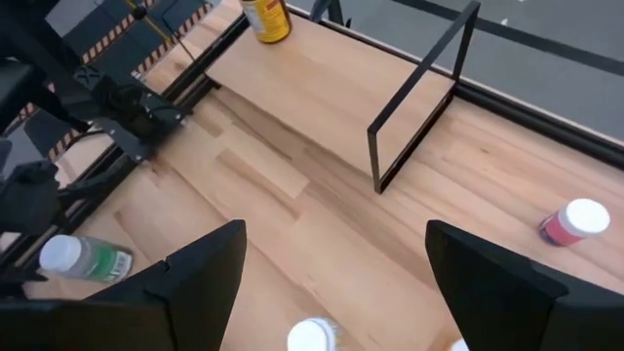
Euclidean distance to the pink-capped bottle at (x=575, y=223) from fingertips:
35 cm
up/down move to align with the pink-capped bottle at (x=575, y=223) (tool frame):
11 cm down
